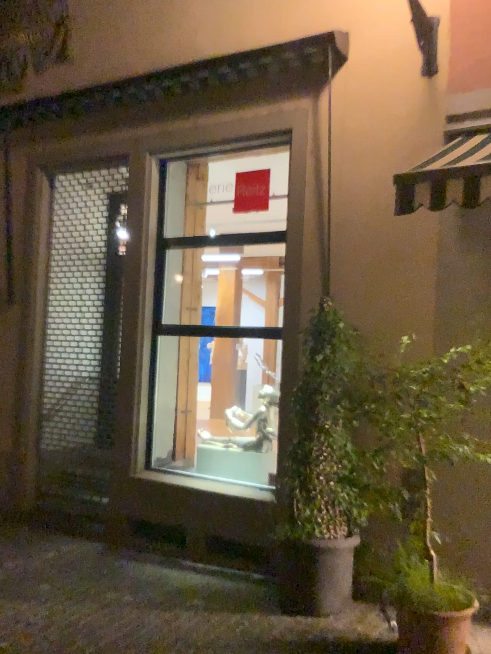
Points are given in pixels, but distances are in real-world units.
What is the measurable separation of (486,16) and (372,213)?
1.52 m

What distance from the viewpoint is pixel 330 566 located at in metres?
4.33

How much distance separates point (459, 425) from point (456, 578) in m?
1.36

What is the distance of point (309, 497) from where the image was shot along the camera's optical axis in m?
4.55

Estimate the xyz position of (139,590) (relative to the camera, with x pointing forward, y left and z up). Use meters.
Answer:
(4.76, 0.79, -1.95)

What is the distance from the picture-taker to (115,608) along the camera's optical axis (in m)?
4.44

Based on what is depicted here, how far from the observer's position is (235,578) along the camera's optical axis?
494 cm

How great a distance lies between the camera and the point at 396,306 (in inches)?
191

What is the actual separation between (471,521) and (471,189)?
241cm

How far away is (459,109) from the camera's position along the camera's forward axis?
4720 millimetres

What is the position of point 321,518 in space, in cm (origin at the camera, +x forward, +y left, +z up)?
(447, -53, -133)

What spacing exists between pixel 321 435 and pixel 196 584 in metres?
1.54

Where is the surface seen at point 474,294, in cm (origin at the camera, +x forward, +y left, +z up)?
(454, -160, 23)

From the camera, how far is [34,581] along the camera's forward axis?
4.95 meters

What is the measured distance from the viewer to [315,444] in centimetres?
454

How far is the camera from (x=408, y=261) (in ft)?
15.6
